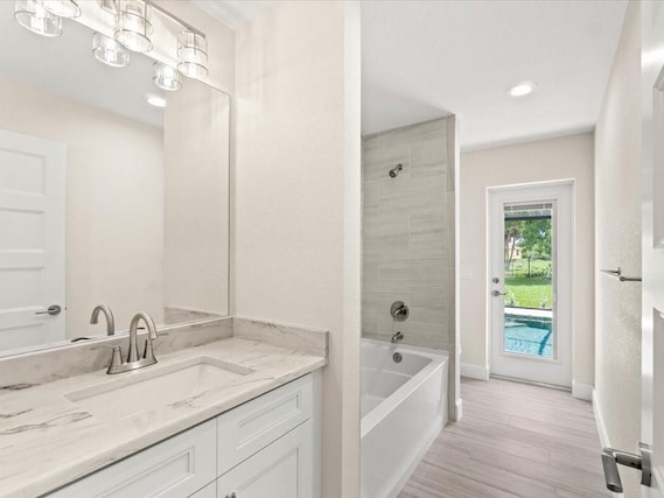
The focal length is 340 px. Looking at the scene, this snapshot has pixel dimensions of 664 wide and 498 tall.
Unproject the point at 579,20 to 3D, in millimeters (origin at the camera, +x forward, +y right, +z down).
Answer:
(1567, 1195, -1102)

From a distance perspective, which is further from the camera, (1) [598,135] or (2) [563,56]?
(1) [598,135]

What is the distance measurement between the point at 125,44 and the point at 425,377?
93.8 inches

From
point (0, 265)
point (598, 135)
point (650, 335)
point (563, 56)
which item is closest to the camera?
point (650, 335)

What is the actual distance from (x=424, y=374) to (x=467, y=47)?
2.06 metres

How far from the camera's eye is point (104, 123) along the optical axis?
4.40 ft

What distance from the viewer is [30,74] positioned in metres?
1.17

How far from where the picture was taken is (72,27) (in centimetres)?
126

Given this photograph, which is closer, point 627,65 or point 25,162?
point 25,162

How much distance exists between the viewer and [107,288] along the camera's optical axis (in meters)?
1.34

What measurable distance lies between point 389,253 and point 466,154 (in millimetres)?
1529

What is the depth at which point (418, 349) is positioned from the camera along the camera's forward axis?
2.87 metres

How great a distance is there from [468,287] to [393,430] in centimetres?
216

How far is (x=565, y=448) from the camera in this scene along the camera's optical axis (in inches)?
88.3

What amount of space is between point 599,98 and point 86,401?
332cm

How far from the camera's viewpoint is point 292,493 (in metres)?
1.21

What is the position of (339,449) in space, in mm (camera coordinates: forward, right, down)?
(1326, 31, 791)

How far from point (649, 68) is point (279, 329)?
1.42 meters

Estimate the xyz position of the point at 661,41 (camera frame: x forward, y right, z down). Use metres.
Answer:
(0.58, 0.60, -0.38)

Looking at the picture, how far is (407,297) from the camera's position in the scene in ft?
9.78

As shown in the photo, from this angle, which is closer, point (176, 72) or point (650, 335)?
point (650, 335)

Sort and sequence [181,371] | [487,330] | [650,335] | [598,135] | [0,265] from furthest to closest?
[487,330]
[598,135]
[181,371]
[0,265]
[650,335]

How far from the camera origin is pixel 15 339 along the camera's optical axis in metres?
1.12
